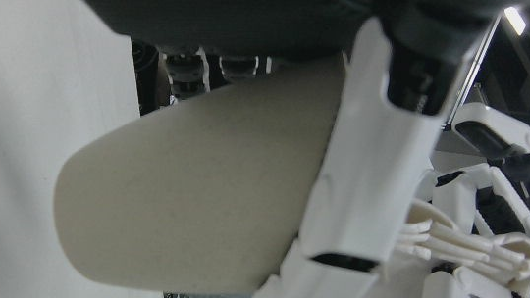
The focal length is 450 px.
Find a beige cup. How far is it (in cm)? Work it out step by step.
Position in the image: (197, 213)
Opposite edges: (186, 101), (242, 292)
Span in pixels = √((242 − 186)² + (292 − 101)²) = 199 px
Real span ≈ 5.4 cm
Depth = focal length × real span ÷ span in pixels = 450 × 5.4 ÷ 199 = 12.2 cm
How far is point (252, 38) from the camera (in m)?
0.094
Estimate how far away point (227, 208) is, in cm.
11.1
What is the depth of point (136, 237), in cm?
12.5
